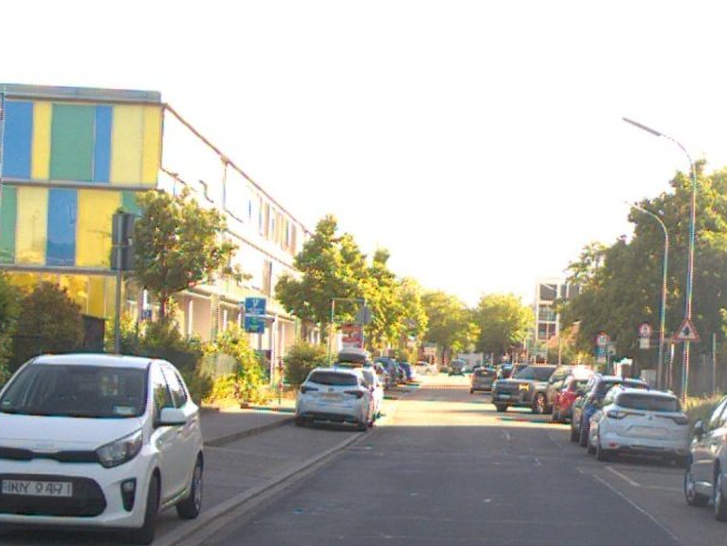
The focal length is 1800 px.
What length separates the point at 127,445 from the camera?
14898 millimetres

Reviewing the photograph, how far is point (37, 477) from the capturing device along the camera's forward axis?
14.5m

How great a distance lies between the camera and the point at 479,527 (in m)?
17.6

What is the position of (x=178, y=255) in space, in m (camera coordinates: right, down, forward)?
(-6.94, -0.59, 68.74)

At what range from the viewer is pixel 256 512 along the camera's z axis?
19.3 m

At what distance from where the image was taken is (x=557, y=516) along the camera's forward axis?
19.4 metres

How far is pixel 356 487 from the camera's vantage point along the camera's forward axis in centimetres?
2350

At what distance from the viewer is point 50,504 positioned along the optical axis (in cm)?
1463

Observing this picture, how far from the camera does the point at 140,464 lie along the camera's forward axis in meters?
14.7

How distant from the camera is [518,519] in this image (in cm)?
1904
